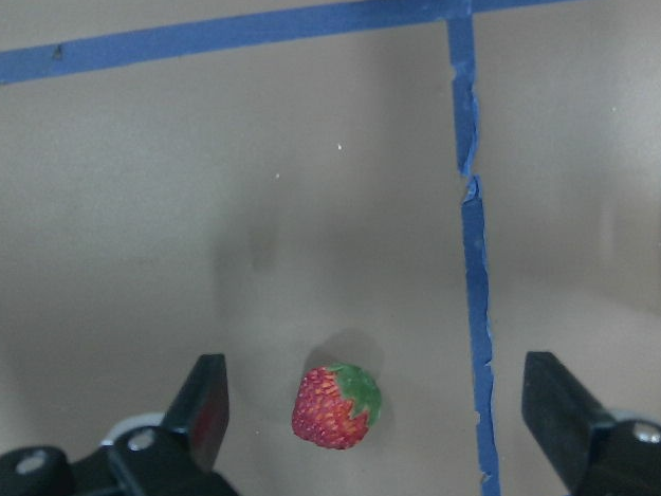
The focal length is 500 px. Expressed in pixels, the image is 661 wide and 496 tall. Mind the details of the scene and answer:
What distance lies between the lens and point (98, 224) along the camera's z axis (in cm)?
17.9

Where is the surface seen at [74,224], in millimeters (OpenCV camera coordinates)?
(-91, -8, 177)

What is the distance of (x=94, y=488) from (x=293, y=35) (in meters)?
0.146

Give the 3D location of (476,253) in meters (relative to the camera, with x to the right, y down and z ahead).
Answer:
(0.060, 0.002, 0.203)

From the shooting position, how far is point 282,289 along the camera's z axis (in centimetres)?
19.5

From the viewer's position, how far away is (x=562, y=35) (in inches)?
7.32

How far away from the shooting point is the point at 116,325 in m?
0.189

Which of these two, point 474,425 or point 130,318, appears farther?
point 474,425

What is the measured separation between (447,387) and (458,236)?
69 millimetres

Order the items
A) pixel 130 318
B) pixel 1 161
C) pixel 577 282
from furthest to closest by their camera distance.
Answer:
pixel 577 282
pixel 130 318
pixel 1 161

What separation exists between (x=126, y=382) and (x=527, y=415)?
0.482 ft

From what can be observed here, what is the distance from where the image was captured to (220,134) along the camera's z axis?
0.177 metres

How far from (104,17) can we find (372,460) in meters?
0.203

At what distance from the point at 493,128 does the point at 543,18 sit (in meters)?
0.043

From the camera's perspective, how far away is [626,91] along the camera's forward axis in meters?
0.195

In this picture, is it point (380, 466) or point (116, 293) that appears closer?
point (116, 293)

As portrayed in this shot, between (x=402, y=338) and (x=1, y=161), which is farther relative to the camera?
(x=402, y=338)

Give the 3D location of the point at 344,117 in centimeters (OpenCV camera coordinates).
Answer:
(0.5, -4.8, 18.2)

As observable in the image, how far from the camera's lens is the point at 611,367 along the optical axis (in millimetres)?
228

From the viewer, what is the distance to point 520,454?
233 millimetres

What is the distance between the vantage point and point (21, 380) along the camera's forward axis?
0.189 m

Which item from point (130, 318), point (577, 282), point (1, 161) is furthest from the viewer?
point (577, 282)

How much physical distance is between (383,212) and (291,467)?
0.119 metres
